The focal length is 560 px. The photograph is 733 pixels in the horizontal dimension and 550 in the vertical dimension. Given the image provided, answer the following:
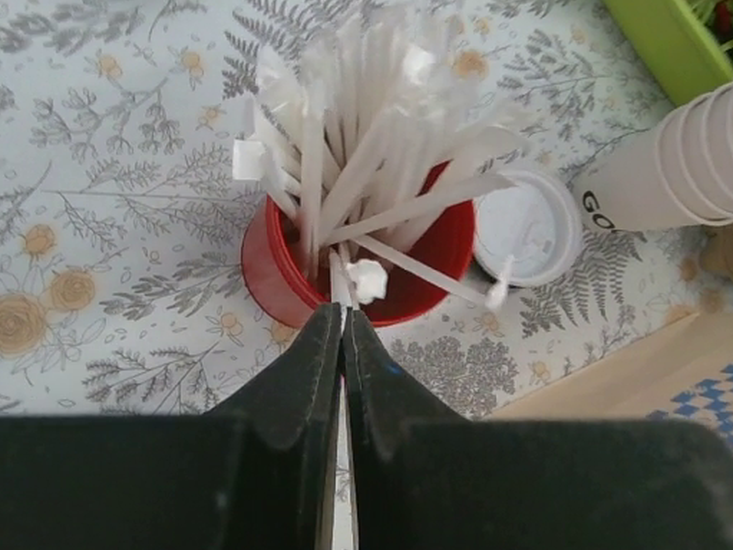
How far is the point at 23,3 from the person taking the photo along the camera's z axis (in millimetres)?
374

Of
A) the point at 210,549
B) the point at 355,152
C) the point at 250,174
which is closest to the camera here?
the point at 210,549

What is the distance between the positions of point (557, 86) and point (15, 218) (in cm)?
44.7

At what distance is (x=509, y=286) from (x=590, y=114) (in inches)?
7.19

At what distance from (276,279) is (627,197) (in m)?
0.28

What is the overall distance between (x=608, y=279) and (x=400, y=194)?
0.998 feet

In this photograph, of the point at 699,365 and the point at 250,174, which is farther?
the point at 699,365

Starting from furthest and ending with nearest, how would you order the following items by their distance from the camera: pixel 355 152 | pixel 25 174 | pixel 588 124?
pixel 588 124, pixel 25 174, pixel 355 152

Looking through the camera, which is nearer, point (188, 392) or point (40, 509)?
point (40, 509)

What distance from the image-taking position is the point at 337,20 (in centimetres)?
44.4

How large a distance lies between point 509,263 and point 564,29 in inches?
9.58

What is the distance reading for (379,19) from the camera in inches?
8.38

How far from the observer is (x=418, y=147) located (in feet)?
0.72

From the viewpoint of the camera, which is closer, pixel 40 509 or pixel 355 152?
pixel 40 509

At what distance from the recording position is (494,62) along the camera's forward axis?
19.05 inches

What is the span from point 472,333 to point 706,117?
217 millimetres

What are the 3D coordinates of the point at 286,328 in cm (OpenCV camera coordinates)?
(-5.8, 3.8, 40.5)

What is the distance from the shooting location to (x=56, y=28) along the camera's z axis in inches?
14.93

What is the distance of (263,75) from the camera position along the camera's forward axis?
19.4 centimetres

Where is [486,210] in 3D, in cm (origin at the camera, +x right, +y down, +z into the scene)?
(9.2, -4.9, 43.1)

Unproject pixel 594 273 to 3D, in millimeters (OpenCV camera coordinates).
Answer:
(196, -2, 490)

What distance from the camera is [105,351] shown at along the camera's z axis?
1.204 ft

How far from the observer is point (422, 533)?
3.2cm
